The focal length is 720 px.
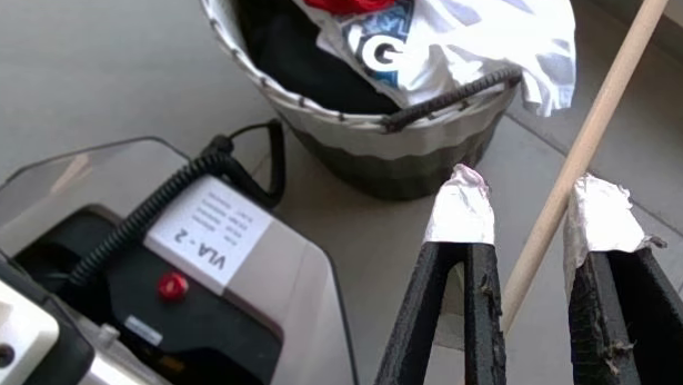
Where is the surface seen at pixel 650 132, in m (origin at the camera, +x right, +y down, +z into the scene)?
(0.464, -0.091, 1.037)

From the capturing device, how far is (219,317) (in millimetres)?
785

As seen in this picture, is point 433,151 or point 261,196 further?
point 261,196

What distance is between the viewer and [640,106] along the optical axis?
1.047 meters

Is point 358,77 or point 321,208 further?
point 321,208

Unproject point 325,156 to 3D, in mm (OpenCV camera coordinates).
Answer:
(-16, -45, 940)

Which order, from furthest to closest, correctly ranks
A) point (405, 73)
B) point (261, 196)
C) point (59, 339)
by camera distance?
1. point (261, 196)
2. point (405, 73)
3. point (59, 339)

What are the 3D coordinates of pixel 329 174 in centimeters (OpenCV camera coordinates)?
(-1.3, -2.5, 106.8)

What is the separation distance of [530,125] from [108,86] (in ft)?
2.042

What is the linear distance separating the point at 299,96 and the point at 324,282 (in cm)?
19.5

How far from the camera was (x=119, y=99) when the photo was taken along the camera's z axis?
1133mm

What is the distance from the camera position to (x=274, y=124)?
3.407 feet

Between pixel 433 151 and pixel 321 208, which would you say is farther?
pixel 321 208

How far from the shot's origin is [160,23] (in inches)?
45.38

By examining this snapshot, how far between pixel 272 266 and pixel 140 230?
0.467 feet

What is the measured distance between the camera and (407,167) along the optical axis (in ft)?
2.871

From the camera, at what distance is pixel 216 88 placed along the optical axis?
1.119 meters

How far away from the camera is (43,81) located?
115.3cm

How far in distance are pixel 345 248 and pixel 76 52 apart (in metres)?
0.496

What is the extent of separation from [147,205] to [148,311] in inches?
4.34

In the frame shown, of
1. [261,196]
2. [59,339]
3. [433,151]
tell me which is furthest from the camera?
[261,196]

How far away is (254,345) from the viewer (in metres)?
0.775

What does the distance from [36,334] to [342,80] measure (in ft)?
1.436
